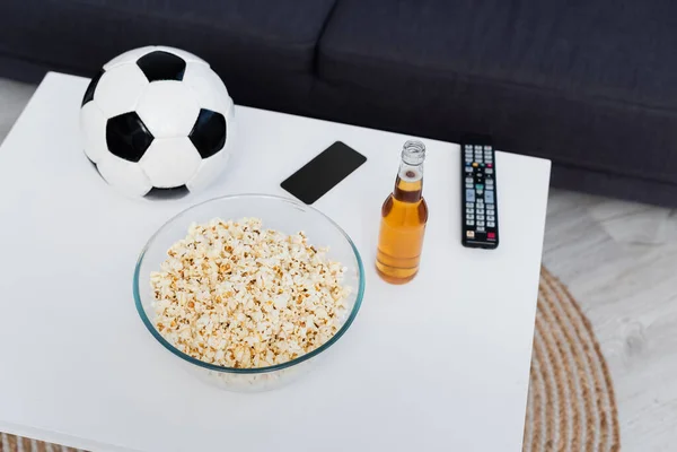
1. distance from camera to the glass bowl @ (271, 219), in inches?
Approximately 62.5 inches
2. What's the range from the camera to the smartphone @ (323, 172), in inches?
Approximately 65.8 inches
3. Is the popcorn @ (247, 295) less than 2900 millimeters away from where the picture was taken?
Yes
